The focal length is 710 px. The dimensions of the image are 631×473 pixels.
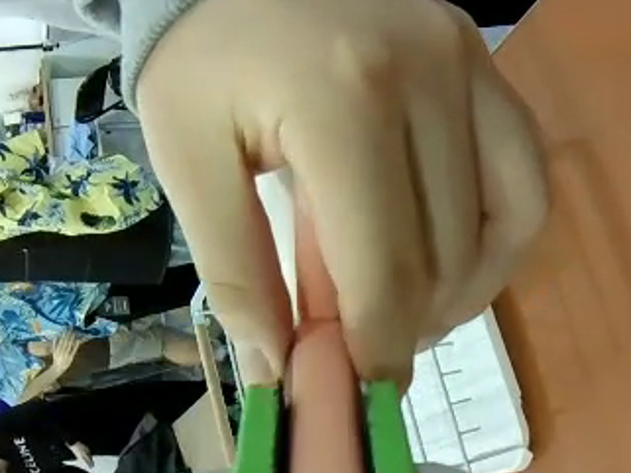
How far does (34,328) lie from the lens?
7.256 ft

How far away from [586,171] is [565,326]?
11.8cm

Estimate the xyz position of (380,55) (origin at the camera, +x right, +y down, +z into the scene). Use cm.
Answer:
(1.8, -5.0, 19.2)

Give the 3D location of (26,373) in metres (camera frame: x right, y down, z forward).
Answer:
(-0.975, 0.456, 2.230)

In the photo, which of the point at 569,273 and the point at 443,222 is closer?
the point at 443,222

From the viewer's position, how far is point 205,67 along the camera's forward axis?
8.22 inches

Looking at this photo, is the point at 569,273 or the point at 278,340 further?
the point at 569,273

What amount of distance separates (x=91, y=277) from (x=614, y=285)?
65.47 inches

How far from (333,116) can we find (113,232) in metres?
1.727

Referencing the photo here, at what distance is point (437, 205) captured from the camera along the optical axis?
8.15 inches

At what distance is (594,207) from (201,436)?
6.501 feet

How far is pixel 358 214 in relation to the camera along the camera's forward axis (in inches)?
7.67

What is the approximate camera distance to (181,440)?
8.200ft

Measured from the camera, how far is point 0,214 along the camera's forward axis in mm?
1748

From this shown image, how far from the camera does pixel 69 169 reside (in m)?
1.821

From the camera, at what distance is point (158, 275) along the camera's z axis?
1.943 meters

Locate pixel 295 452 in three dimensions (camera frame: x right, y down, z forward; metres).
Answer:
(-0.004, 0.042, 0.134)

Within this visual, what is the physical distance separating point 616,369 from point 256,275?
344mm

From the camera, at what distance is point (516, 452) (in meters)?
0.549

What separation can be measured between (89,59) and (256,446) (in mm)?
4742
